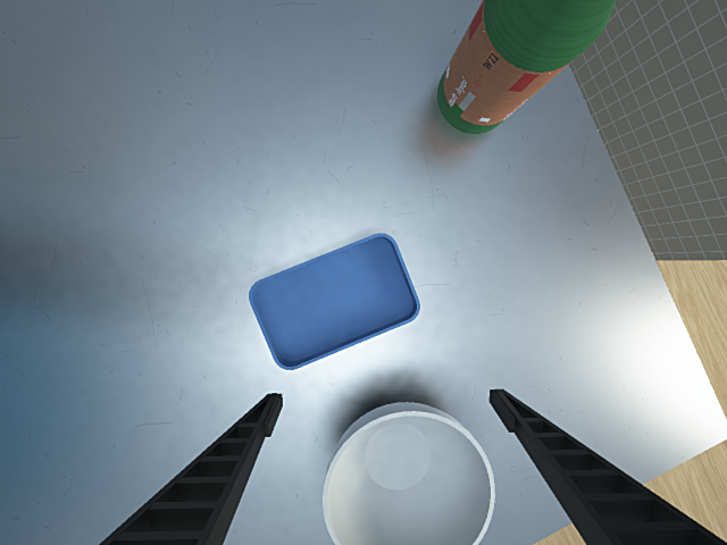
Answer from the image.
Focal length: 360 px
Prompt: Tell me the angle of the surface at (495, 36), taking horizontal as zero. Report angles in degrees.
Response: About 90°

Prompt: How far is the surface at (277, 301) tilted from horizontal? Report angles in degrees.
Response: About 0°

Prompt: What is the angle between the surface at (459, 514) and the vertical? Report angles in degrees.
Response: About 21°

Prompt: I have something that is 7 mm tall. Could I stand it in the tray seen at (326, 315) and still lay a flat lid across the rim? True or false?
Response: True

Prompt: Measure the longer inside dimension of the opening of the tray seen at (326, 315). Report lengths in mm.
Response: About 91 mm

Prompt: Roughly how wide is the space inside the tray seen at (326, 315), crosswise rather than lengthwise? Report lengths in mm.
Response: About 54 mm

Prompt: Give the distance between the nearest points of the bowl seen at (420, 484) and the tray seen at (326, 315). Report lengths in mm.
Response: About 38 mm

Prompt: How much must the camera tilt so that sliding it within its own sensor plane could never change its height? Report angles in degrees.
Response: About 4°

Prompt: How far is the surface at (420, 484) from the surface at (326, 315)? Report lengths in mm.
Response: About 126 mm

